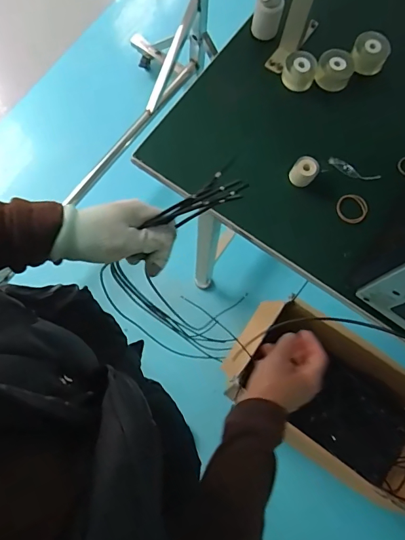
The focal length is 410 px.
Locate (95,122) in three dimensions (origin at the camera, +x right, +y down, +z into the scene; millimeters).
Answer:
(-396, -543, 1531)

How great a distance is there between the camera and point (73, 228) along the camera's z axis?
0.370m

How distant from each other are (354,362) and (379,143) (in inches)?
26.08

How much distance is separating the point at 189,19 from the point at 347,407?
1185 millimetres

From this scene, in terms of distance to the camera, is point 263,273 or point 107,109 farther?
point 107,109

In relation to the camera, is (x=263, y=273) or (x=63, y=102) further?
(x=63, y=102)

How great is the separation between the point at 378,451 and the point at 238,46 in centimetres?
105.0

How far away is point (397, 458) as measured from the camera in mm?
1080

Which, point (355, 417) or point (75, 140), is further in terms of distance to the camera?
point (75, 140)

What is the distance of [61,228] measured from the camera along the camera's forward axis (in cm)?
36.9

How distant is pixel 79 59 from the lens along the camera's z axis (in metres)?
1.470

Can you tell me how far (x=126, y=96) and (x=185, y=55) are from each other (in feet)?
1.087

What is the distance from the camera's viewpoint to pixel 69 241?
14.76 inches

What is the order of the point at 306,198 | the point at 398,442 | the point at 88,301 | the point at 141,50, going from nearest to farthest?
the point at 88,301 → the point at 306,198 → the point at 398,442 → the point at 141,50

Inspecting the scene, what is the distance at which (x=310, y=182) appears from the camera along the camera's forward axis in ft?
2.002

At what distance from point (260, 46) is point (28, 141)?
108.9cm

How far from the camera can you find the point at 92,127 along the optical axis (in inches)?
60.22

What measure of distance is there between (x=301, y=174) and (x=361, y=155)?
0.150 metres

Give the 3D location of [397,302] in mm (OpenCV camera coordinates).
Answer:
(230, 38, 490)

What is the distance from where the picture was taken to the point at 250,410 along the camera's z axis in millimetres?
407

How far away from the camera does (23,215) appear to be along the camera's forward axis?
0.359 m

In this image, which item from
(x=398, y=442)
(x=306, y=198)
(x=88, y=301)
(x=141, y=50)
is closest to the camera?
(x=88, y=301)

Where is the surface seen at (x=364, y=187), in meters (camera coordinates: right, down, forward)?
(0.241, -0.122, 0.618)
